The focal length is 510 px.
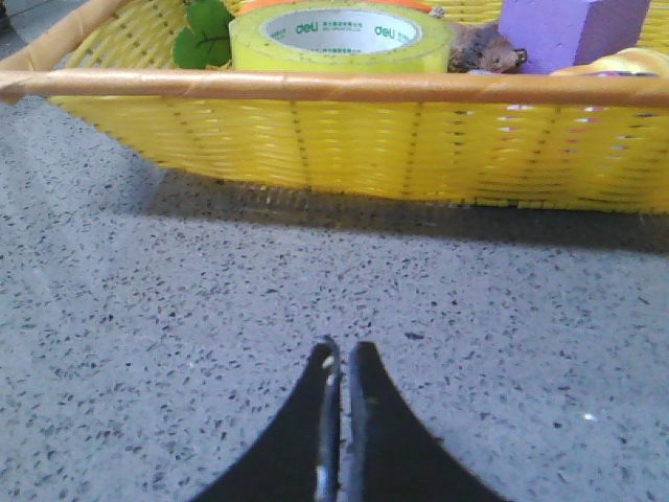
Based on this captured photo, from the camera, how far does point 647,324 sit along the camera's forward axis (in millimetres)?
183

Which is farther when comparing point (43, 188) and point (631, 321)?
point (43, 188)

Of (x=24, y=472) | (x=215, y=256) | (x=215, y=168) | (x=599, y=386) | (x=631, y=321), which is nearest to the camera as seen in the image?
(x=24, y=472)

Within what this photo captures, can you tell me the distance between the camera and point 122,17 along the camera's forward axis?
0.275 m

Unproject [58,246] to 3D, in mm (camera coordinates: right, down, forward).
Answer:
(-116, 3, 213)

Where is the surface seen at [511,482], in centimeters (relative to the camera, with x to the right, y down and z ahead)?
(4.6, 6.5, 13.9)

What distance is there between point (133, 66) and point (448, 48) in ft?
0.530

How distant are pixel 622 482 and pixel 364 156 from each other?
0.137 m

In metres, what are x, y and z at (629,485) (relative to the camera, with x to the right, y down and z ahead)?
(0.078, 0.066, 0.138)

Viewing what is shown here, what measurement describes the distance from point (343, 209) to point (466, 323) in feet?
0.267

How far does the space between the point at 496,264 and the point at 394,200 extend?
0.058 m

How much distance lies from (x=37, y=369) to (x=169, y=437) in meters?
0.054

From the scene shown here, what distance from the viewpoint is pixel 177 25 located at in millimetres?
321

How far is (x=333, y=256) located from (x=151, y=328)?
75 millimetres

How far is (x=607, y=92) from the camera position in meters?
0.161

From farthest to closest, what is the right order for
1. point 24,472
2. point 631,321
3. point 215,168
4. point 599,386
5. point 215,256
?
point 215,168
point 215,256
point 631,321
point 599,386
point 24,472

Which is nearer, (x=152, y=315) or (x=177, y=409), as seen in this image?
(x=177, y=409)

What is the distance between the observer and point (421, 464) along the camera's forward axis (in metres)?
0.069

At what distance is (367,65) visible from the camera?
0.221 meters

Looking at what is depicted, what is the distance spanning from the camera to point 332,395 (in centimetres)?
9.0

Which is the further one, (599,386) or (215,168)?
(215,168)

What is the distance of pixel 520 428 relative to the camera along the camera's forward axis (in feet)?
0.496

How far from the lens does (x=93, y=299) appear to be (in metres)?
0.190
